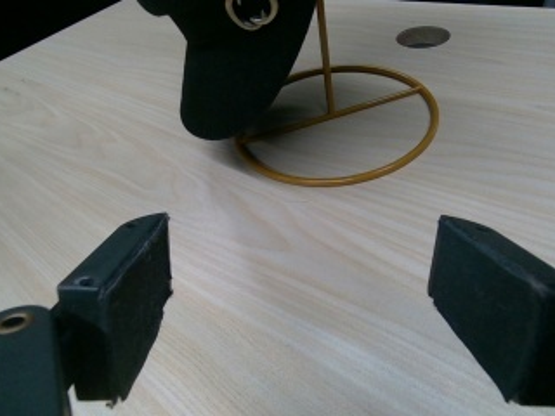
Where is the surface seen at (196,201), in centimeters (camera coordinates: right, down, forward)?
(-5.7, -0.4, 26.4)

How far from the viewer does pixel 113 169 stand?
309 mm

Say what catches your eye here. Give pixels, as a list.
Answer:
- gold wire stand (337, 179)

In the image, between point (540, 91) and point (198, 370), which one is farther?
point (540, 91)

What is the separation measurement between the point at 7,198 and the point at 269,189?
22.6cm

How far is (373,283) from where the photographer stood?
19.9cm

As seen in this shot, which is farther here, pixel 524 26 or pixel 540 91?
pixel 524 26

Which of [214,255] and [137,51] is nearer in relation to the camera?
[214,255]

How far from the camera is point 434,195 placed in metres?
0.23

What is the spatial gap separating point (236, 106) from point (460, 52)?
0.782ft

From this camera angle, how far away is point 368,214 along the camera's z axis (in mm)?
232

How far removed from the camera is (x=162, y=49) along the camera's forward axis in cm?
46.8

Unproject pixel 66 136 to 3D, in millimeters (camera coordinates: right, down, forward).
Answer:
(-206, -70, 360)

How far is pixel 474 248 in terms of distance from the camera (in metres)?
0.08

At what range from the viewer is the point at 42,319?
6.0 centimetres

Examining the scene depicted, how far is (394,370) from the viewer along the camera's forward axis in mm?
168

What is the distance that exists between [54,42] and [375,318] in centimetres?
63.8

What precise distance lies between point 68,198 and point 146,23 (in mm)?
372
